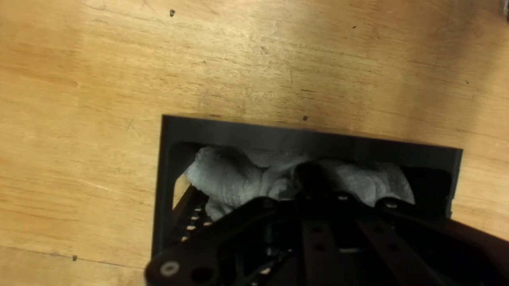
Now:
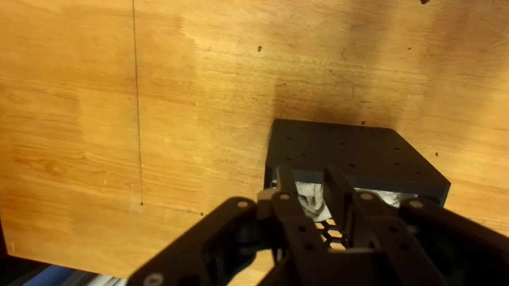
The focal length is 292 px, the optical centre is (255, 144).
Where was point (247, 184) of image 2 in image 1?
[148, 207]
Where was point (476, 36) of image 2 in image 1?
[423, 18]
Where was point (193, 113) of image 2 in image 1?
[73, 97]
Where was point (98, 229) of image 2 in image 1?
out of view
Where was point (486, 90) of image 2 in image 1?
[440, 82]
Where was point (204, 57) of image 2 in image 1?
[96, 19]
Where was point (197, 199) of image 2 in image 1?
[69, 233]
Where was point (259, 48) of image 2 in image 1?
[171, 12]
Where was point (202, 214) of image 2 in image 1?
[75, 259]
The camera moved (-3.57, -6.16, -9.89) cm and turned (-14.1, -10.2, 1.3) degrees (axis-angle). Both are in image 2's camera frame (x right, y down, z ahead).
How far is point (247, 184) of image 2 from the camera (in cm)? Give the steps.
Match in image 1: (148, 207)
Lens distortion: small
Corrected for the turn = (148, 207) rotated by (14.1, 10.2, -1.3) degrees = (206, 134)
Parallax in y = 134 - 184 = -50 px
Pixels from centre = 134 - 144 = -10 px
Depth = (focal length * move down - pixels from centre * move ahead) / parallax = (292 * (-6.16) - (-10) * (-9.89)) / (-50) = (-1798.72 - 98.9) / (-50) = -1897.62 / (-50) = 38.0 cm
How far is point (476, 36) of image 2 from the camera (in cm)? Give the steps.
Match in image 1: (423, 18)
Lens distortion: small
Corrected for the turn = (423, 18) rotated by (14.1, 10.2, -1.3) degrees = (536, -115)
Parallax in y = -115 - 36 = -151 px
Pixels from centre = -115 - 144 = -259 px
Depth = (focal length * move down - pixels from centre * move ahead) / parallax = (292 * (-6.16) - (-259) * (-9.89)) / (-151) = (-1798.72 - 2561.51) / (-151) = -4360.23 / (-151) = 28.9 cm
